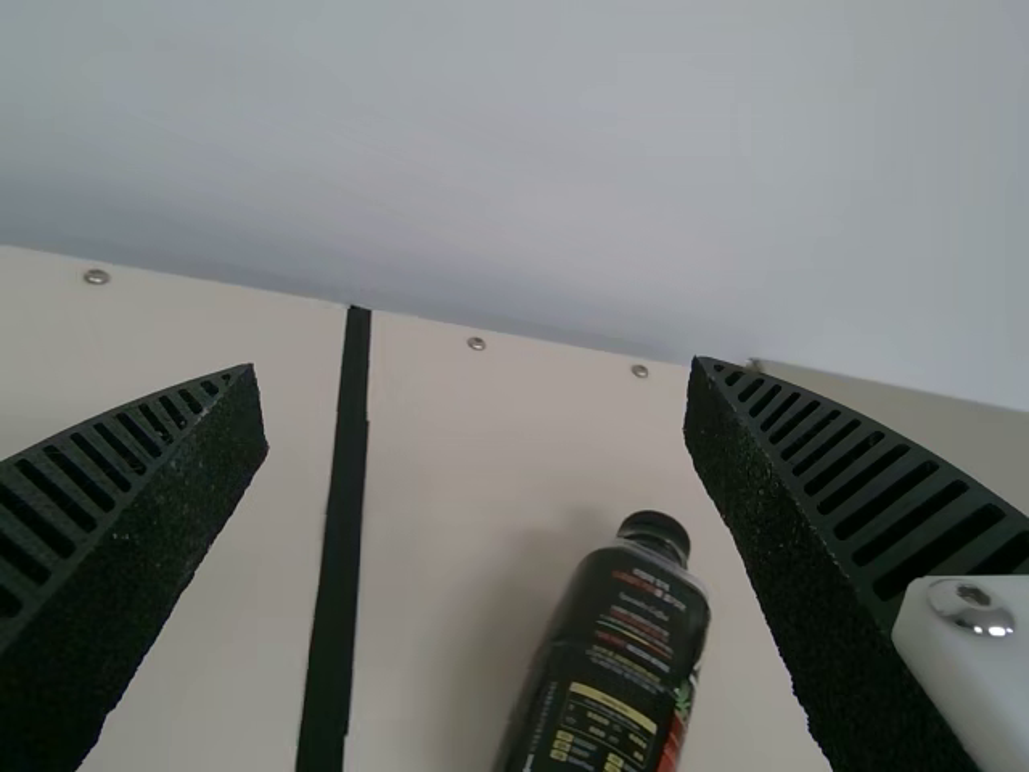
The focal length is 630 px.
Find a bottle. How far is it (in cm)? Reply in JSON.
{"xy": [605, 703], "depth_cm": 23.8}
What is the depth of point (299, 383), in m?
0.395
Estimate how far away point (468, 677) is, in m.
0.297
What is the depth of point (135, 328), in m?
0.384
